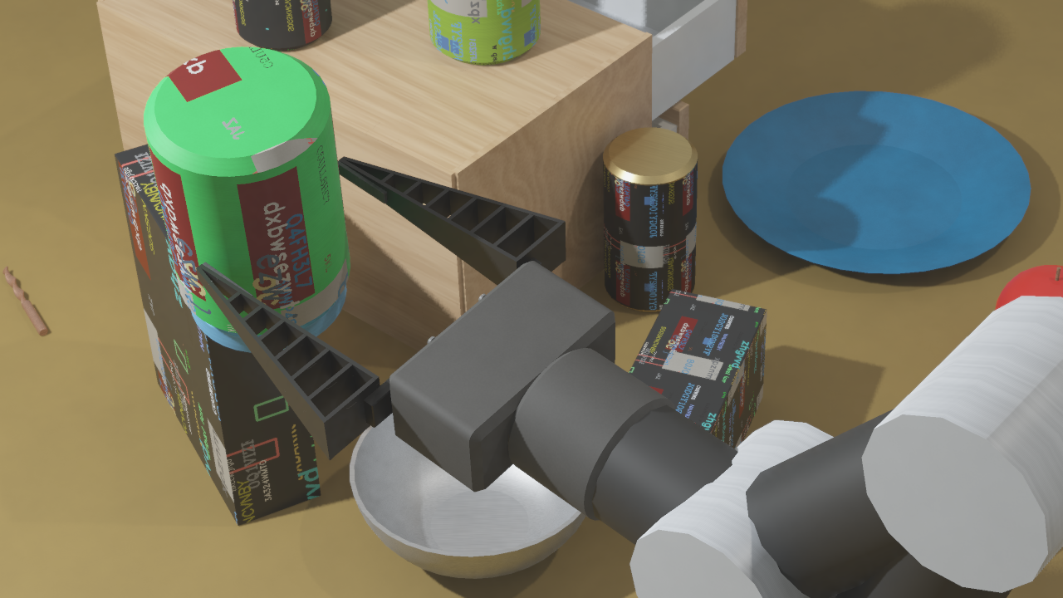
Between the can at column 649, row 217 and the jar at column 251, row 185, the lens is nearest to the jar.
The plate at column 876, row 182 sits 1.67 meters from the camera.
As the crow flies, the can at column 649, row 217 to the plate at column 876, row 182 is 0.25 meters.
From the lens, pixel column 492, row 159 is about 1.44 meters away.
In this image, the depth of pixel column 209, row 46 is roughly 1.54 meters.
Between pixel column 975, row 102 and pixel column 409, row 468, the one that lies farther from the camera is pixel column 975, row 102.
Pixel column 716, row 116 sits 1.76 meters from the camera.
